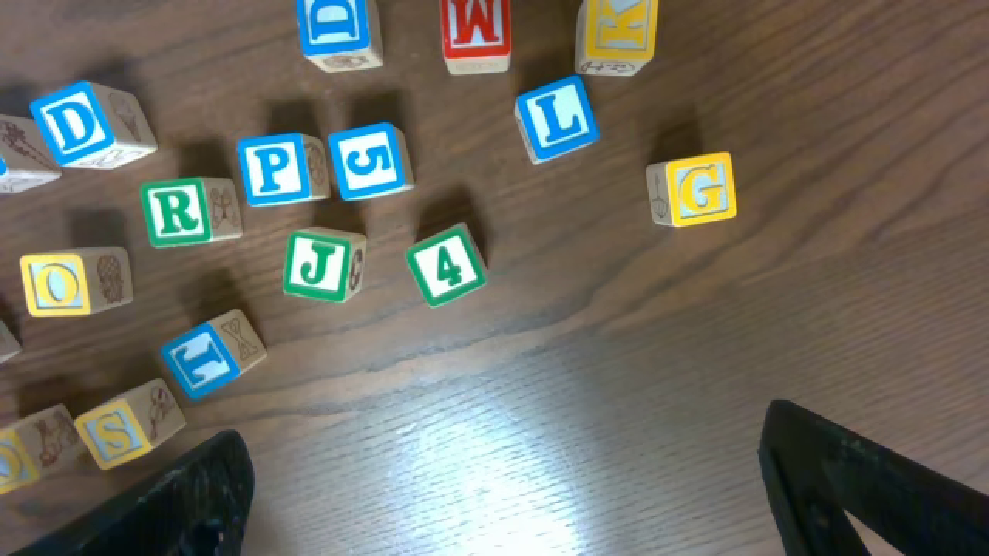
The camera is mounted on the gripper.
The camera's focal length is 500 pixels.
**In a horizontally flipped copy of this photo, which side would the green-faced cube at (444,257) be on compared with the wooden block at (78,278), left or right?
(A) right (B) left**
(B)

**If you read the photo like a line of Hebrew text, does the wooden block at (78,278) come after or before the middle?
(A) before (B) after**
(B)

